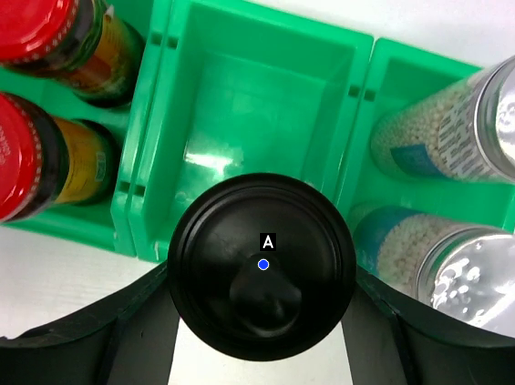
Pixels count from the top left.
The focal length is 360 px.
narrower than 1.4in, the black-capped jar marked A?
No.
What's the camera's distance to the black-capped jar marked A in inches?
~3.8in.
